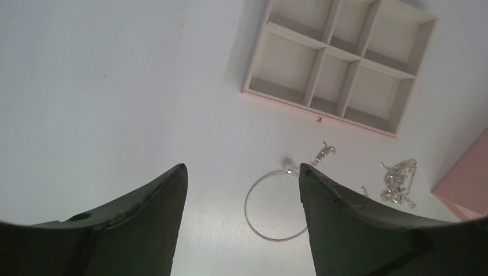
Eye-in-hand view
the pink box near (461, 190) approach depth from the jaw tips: 3.4in
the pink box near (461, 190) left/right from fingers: right by 12.4in
